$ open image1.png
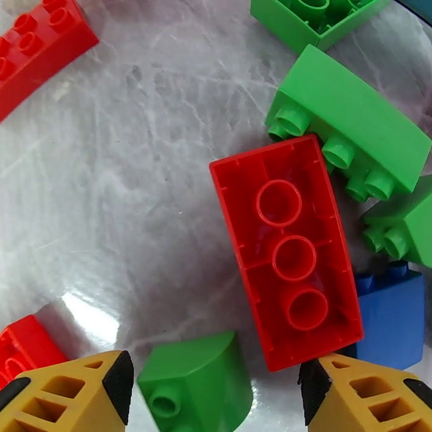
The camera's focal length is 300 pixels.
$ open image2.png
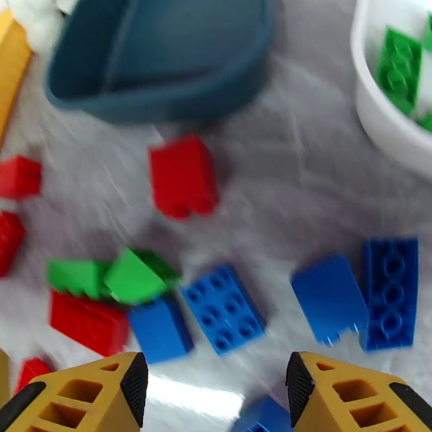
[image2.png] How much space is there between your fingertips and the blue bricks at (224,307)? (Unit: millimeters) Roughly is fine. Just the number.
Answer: 74
